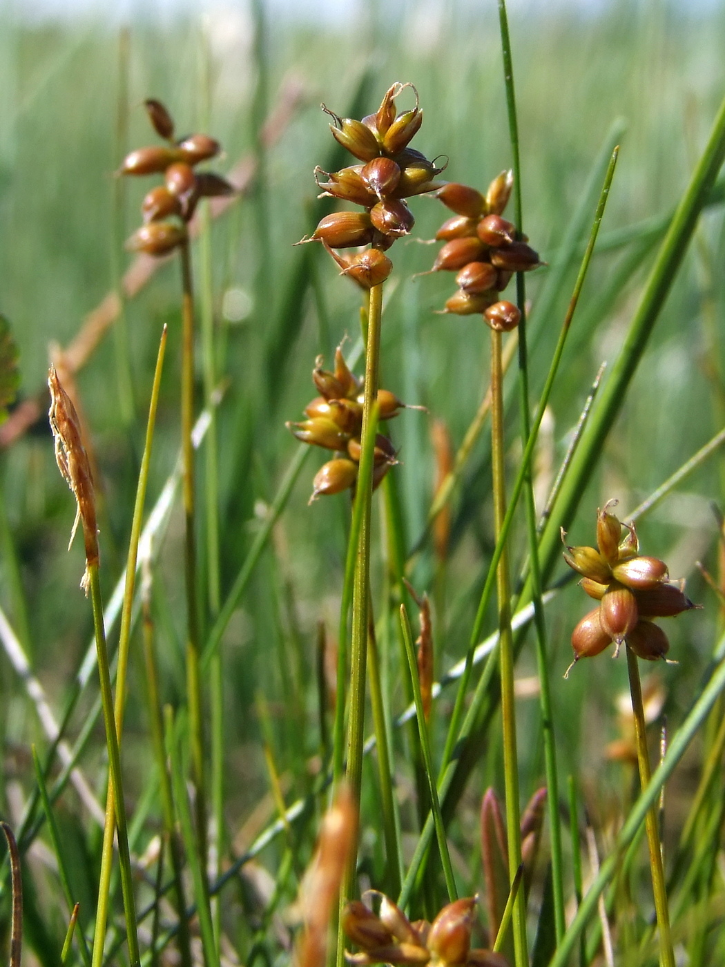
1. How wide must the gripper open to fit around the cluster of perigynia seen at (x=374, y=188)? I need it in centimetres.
0.6 cm
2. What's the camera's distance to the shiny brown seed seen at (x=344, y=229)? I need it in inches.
2.9 in
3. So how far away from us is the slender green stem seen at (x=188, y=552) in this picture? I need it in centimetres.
10.3 cm
